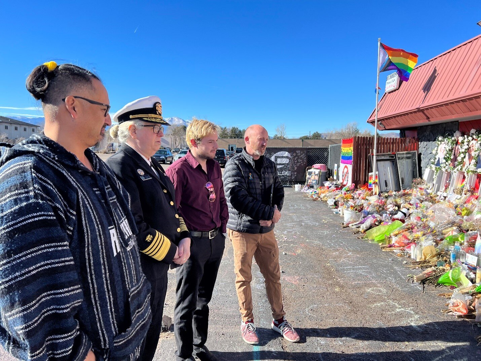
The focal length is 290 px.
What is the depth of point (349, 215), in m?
7.535
